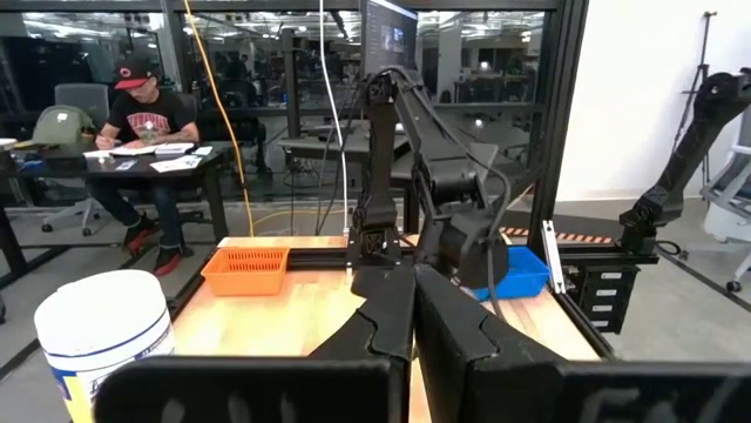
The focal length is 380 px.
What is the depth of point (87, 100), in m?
2.870
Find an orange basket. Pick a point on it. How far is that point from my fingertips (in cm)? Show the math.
Where the fingertips would meet: pixel (414, 282), depth ≈ 11.0 cm
Orange basket: pixel (230, 277), depth ≈ 73.0 cm
Ahead = object depth - fingertip depth = 73.0 - 11.0 = 62.0 cm
Right of the fingertips ≈ -29.6 cm
Down from the fingertips ≈ 10.1 cm
Straight-line distance = sqrt(ahead^2 + right^2 + down^2) = sqrt(62.0^2 + (-29.6)^2 + 10.1^2) = 69.4 cm
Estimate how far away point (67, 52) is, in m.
3.036
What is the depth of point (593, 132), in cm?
312.8
